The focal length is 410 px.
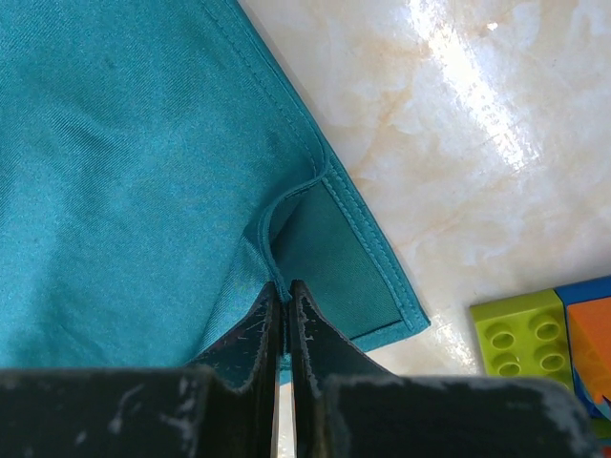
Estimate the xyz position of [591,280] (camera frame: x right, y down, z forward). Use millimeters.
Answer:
(109, 19, 158)

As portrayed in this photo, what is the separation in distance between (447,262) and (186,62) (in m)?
0.12

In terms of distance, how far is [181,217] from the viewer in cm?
16.1

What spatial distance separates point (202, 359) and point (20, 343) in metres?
0.17

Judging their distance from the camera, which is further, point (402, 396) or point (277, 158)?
point (277, 158)

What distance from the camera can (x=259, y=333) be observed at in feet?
0.31

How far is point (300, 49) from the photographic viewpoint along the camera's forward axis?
12.9cm

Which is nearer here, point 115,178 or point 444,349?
point 115,178

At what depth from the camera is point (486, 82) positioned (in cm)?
12.9

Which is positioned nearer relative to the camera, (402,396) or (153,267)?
(402,396)

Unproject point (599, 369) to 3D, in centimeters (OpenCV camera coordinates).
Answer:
(9.7, 4.6, 13.6)

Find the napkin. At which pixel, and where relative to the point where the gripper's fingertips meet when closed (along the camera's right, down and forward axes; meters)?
(83, 171), offset (-0.077, -0.043, 0.005)

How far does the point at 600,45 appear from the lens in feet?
0.40

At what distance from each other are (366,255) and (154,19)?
10.8 centimetres

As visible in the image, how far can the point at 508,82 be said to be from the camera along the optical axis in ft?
0.42

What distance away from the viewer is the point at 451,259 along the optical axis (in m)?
0.16

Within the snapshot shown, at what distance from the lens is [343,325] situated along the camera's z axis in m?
0.18

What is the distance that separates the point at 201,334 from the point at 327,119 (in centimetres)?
11.4
